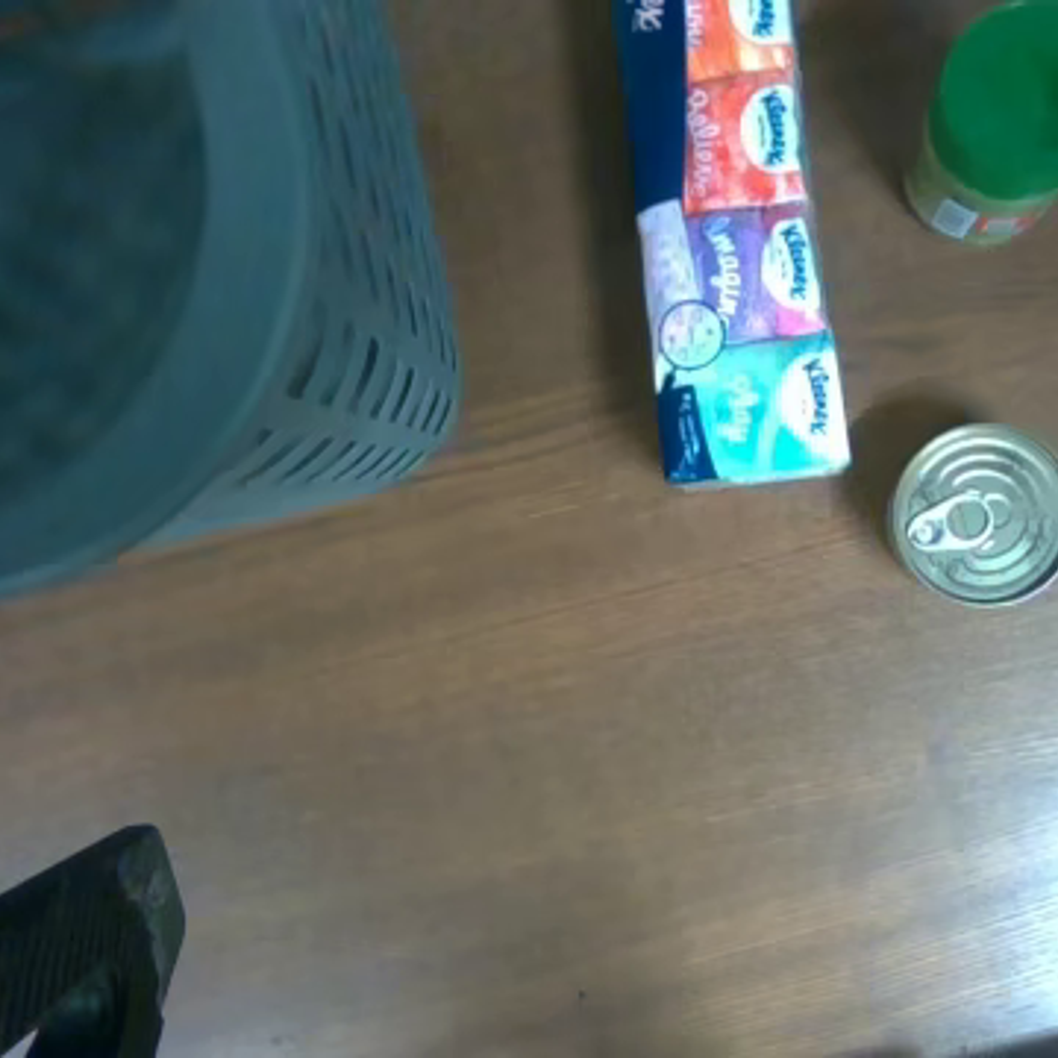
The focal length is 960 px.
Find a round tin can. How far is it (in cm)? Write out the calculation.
Location: (985, 512)
Edge pixels: (946, 595), (1026, 435)
Size in pixels = √((1026 − 946)² + (595 − 435)²) = 179 px
True size ≈ 7.4 cm
Distance = focal length × true size ÷ size in pixels = 960 × 7.4 ÷ 179 = 39.7 cm
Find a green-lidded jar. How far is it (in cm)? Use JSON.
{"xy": [1030, 92], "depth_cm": 34.6}
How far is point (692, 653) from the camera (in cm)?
43.4
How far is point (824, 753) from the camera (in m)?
0.429
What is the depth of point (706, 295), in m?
0.378
